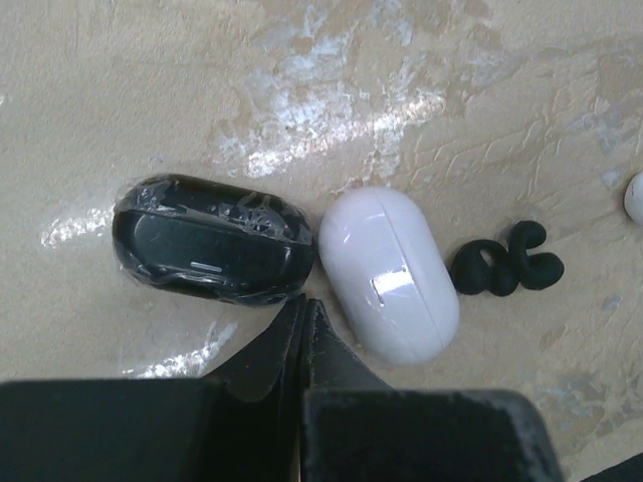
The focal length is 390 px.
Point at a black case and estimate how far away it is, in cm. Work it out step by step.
Pixel: (210, 251)
Edge pixels: (112, 219), (313, 261)
Apparent span = √((313 − 112)² + (261 − 219)²) = 205 px
Actual span ≈ 6.5 cm
Distance from the camera = focal length × actual span / apparent span = 390 × 6.5 / 205 = 12.4 cm
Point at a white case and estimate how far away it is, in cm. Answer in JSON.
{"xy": [390, 272], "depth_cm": 13.1}
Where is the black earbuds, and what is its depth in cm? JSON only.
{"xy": [504, 266], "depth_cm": 15.2}
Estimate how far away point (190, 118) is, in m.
0.14
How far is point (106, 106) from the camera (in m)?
0.14
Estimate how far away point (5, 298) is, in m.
0.14
